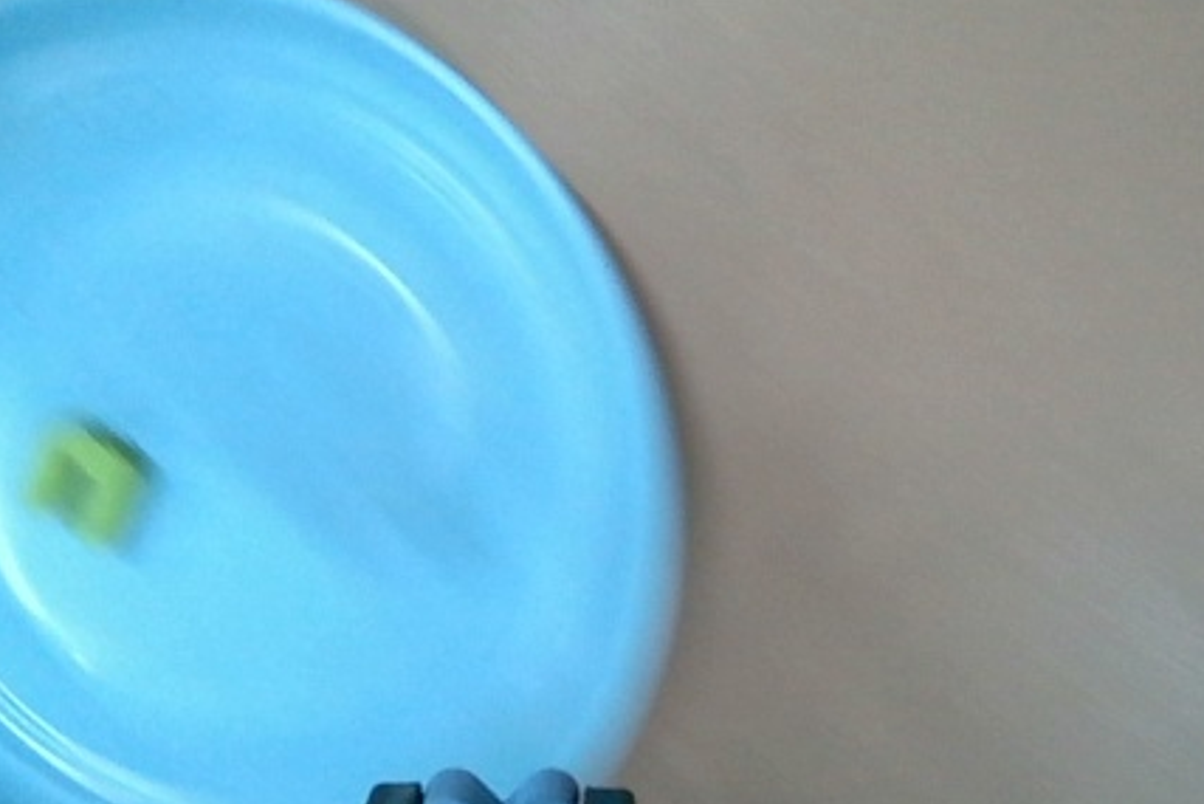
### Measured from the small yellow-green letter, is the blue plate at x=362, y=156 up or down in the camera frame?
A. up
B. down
A

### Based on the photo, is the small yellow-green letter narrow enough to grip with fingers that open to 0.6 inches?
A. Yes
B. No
B

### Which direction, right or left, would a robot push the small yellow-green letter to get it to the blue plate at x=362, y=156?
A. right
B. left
A

